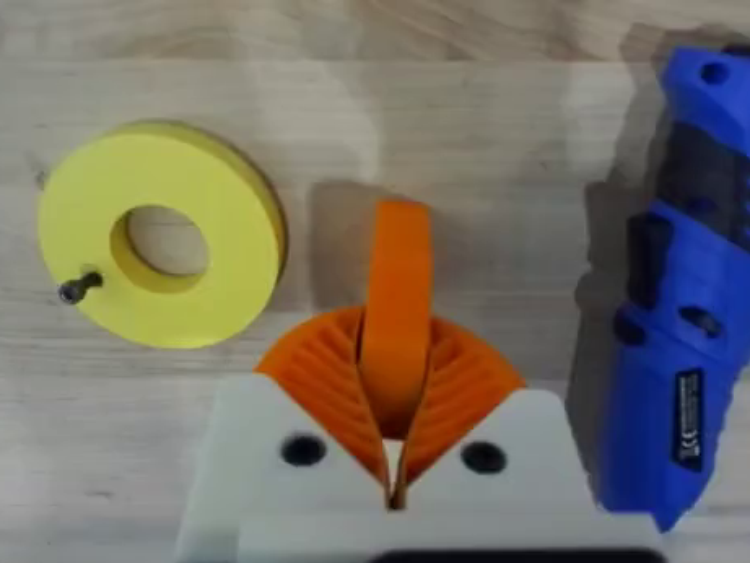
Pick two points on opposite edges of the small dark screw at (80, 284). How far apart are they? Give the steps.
Actual span: about 1.6 cm
Edges: (61, 300), (97, 272)
Span in pixels = sqrt((97 - 61)^2 + (300 - 272)^2) = 46 px
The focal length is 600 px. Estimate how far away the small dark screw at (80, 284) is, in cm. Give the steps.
Distance = focal length * actual span / span in pixels = 600 * 1.6 / 46 = 20.9 cm
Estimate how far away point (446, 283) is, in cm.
25.0
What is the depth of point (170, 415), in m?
0.283
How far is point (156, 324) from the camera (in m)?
0.240
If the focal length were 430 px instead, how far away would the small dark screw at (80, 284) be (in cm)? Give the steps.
Distance = focal length * actual span / span in pixels = 430 * 1.6 / 46 = 15.0 cm
